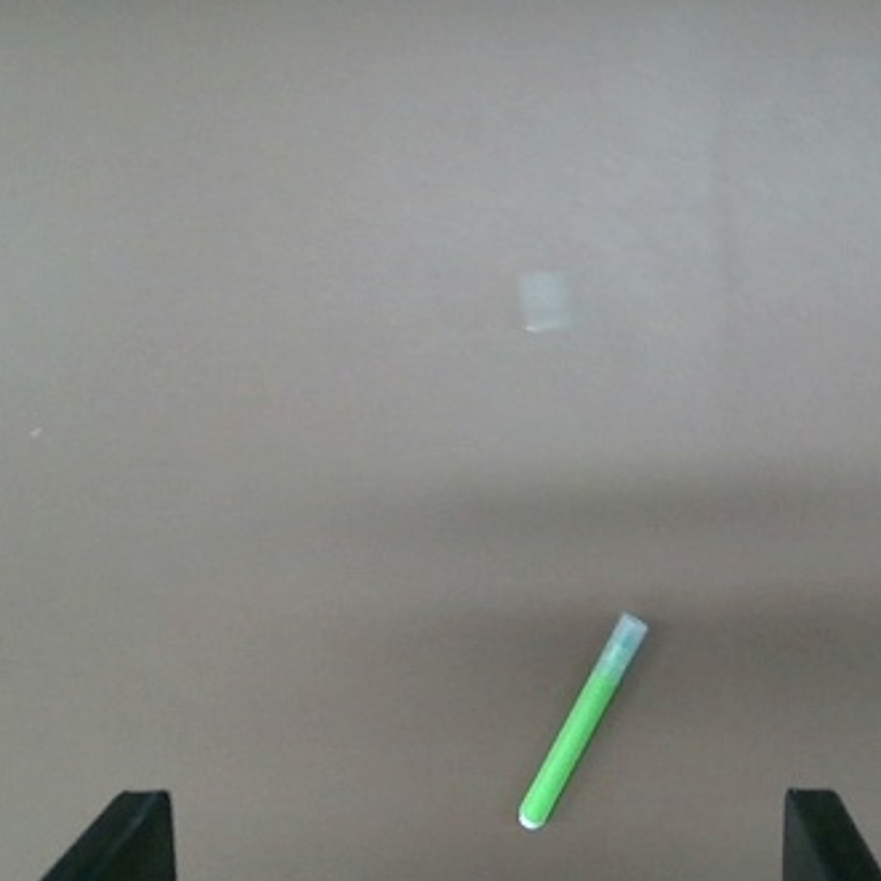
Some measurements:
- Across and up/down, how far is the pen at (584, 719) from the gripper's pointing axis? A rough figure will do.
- 3 cm right, 13 cm down
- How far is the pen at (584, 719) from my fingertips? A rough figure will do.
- 41 cm
